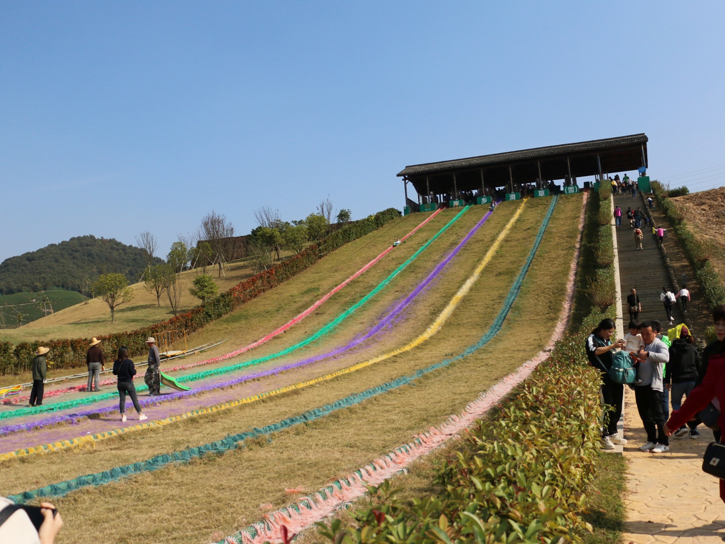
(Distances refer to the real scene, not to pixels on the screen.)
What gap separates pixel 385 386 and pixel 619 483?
23.3 feet

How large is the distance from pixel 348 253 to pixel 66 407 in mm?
24161

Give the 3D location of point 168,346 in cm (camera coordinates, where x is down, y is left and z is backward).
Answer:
(315, 822, -2361)

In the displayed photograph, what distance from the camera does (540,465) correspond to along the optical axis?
4.09 meters

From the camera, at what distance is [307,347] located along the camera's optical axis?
2018 centimetres

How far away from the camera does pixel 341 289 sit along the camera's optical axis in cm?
2850

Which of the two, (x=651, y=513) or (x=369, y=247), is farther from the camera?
(x=369, y=247)

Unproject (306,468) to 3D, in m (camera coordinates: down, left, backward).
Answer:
(2.57, 0.73, -7.27)

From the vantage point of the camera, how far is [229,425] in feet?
33.7

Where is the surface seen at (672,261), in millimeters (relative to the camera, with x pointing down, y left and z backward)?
(-442, -12655, -22422)

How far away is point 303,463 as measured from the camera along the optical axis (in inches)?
296

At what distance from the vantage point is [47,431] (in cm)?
1093

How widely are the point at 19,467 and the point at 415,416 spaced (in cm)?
633

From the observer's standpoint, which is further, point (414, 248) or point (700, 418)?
point (414, 248)

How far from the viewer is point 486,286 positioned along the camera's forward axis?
25.5m

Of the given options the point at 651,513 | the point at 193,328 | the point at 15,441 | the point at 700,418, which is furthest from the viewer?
the point at 193,328

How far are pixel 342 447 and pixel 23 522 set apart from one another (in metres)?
6.69

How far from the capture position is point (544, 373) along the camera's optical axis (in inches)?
308

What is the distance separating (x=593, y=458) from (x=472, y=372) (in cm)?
821

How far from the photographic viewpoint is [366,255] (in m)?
34.7

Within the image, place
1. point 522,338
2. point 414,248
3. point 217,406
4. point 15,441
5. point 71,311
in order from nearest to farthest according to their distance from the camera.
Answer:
point 15,441
point 217,406
point 522,338
point 414,248
point 71,311

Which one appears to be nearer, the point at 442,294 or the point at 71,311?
the point at 442,294

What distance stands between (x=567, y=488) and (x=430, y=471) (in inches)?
104
